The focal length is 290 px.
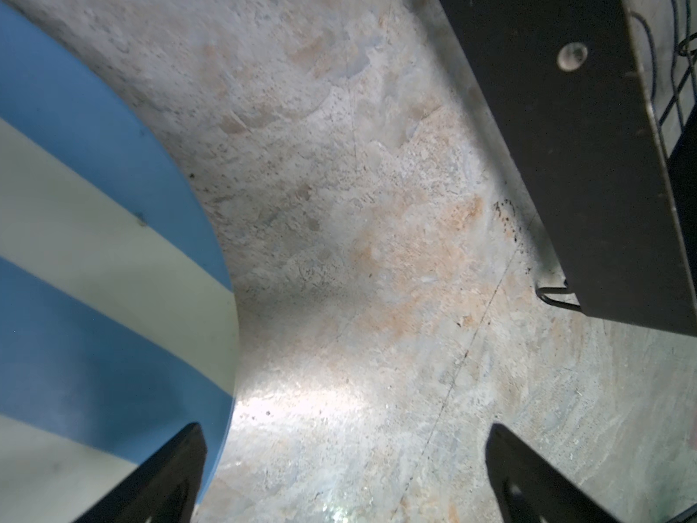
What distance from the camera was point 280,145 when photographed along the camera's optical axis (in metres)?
0.118

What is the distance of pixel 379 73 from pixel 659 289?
0.527ft

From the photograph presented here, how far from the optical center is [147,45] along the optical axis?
0.096m

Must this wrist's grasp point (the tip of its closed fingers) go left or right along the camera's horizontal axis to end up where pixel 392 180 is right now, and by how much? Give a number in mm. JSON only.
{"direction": "right", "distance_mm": 23}

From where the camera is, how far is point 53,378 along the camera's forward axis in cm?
8.6

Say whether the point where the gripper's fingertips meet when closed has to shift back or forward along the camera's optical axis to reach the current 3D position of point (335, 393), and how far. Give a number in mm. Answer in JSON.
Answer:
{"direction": "forward", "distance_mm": 44}

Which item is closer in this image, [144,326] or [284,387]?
[144,326]

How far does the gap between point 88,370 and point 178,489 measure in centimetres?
4.5

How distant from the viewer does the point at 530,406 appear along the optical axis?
8.48 inches

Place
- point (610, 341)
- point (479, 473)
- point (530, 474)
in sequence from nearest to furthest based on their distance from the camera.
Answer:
point (530, 474), point (479, 473), point (610, 341)

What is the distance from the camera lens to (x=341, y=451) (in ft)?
0.462

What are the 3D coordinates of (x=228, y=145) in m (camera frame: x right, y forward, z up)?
(-0.045, 0.109, 0.040)

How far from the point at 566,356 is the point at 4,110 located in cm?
32.5

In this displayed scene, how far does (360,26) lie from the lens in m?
0.130

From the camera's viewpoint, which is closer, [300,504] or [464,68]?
[300,504]

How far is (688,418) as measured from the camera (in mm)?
392

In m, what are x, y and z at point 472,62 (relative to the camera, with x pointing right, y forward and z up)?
(0.052, 0.125, 0.077)

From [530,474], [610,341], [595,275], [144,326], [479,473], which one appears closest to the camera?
[530,474]

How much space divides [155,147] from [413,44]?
122mm

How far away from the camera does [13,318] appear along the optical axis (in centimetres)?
8.2

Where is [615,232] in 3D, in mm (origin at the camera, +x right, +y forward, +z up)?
(120, 134, 12)

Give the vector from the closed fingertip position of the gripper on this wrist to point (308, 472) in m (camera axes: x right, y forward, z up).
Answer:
(-0.017, 0.040, -0.038)

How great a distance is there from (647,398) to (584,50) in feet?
1.283

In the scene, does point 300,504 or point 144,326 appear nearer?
point 144,326

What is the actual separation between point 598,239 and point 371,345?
0.119 m

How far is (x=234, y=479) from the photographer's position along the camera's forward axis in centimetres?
11.8

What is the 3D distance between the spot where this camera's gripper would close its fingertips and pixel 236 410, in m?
0.049
